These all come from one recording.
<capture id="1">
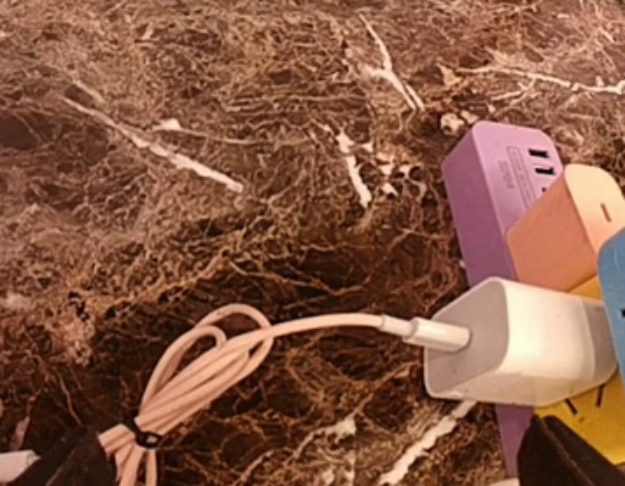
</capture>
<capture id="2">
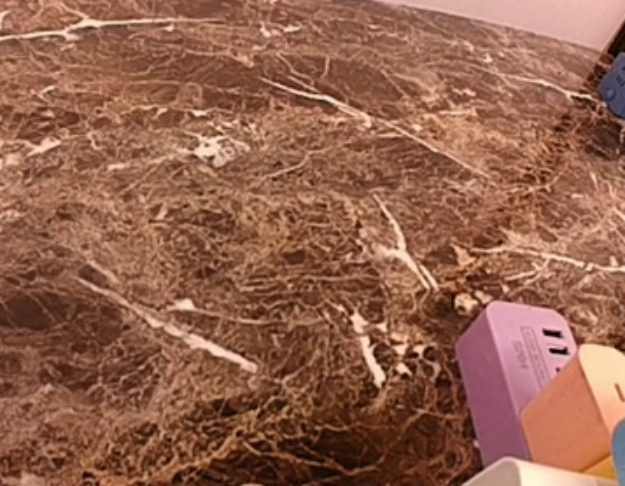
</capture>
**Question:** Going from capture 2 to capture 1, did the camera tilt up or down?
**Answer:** down

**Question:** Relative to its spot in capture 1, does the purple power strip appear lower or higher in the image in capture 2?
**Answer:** lower

